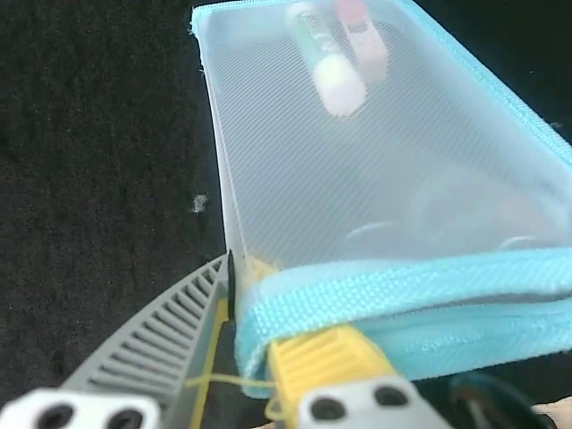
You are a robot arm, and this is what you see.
Prompt: Camera-to-spot at 147,126 range?
Response: around 312 mm

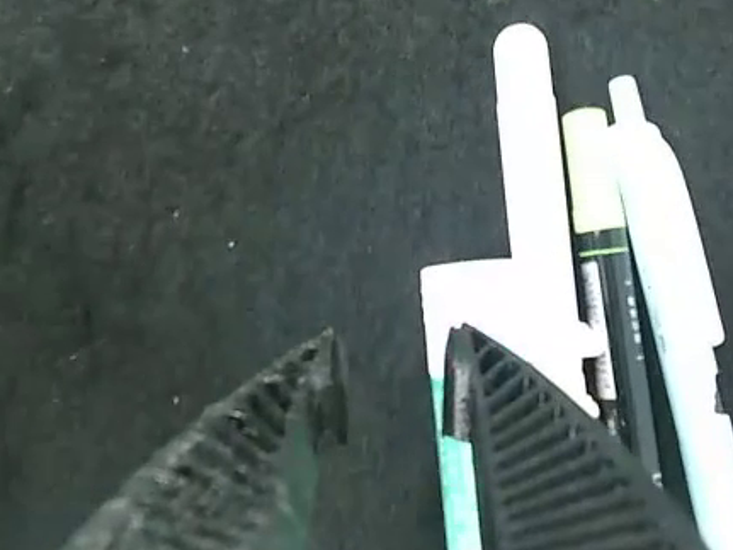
Prompt: Camera-to-green-capped pen at 596,215 range?
Response: around 163 mm

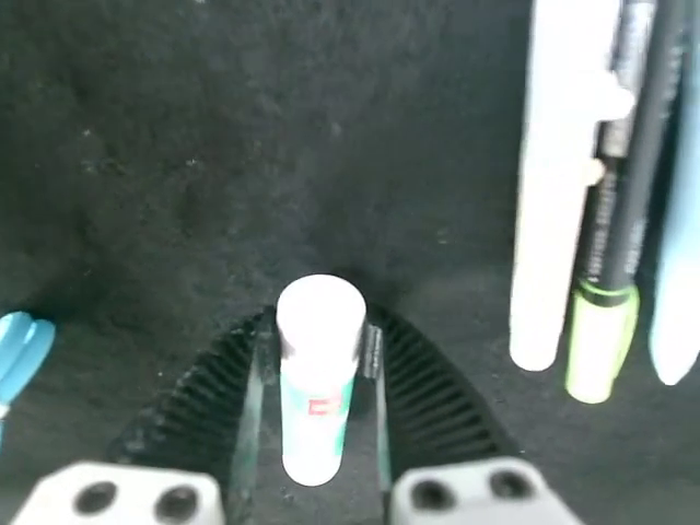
Prompt: Camera-to-spot at 143,317 range?
Response: around 145 mm

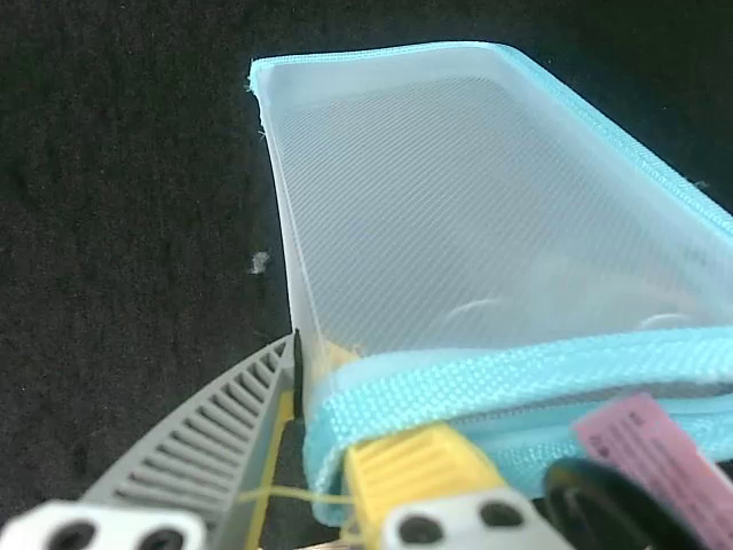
Prompt: Camera-to-pale blue pouch at 481,206 range?
Response: around 244 mm

